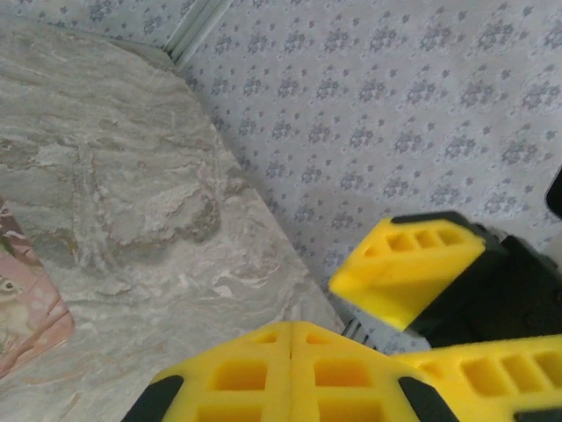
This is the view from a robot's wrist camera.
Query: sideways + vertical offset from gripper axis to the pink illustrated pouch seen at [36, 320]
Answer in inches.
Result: Shift 7.7 in left and 4.6 in down.
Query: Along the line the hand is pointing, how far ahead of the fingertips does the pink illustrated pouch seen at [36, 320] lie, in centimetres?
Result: Looks like 13.0 cm.
